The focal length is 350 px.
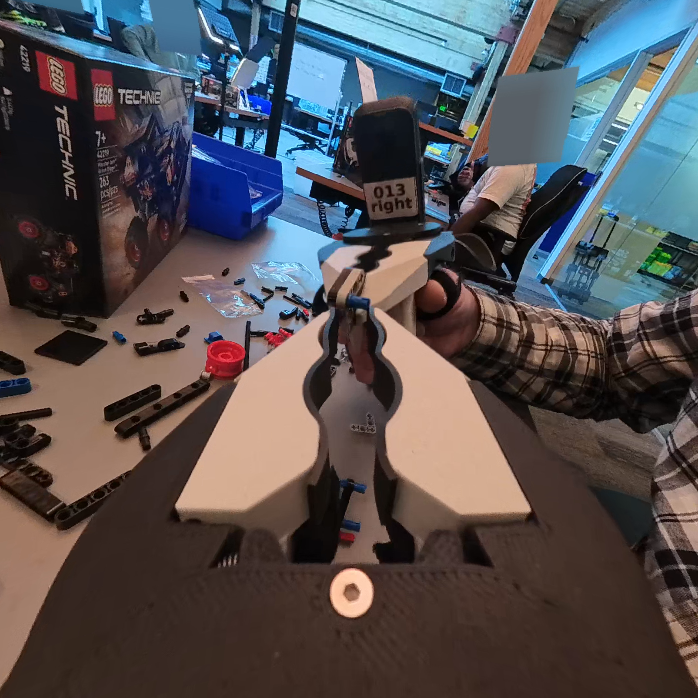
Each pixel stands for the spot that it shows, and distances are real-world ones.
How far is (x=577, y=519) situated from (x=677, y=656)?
0.063 ft

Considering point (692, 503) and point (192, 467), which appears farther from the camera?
point (692, 503)

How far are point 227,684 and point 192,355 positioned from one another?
0.298 metres

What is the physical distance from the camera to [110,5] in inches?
181.11

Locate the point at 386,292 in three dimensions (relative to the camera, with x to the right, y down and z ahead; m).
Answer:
(0.018, -0.027, 0.165)

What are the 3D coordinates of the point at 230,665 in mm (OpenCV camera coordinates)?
(-14, 39, 43)

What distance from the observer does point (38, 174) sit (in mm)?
248

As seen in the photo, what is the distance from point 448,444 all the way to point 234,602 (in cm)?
4.9

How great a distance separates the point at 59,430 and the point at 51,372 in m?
0.057

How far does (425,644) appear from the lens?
0.144ft

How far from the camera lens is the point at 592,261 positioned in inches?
155.96

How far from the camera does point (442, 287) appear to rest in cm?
22.8

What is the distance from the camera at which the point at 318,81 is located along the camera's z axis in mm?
4984

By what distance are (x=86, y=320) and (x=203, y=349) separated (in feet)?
0.330

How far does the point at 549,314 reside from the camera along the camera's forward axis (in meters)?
0.374

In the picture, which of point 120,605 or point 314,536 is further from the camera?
point 314,536

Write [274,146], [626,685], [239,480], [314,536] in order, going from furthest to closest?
1. [274,146]
2. [314,536]
3. [239,480]
4. [626,685]

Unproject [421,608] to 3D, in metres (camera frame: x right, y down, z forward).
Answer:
(0.010, 0.035, 0.047)

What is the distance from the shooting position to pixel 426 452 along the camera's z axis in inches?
2.93

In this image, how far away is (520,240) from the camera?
6.347 ft

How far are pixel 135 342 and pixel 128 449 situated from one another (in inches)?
4.53

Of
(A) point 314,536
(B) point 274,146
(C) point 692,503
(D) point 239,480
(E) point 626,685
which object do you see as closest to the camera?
(E) point 626,685

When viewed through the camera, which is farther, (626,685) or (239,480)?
(239,480)
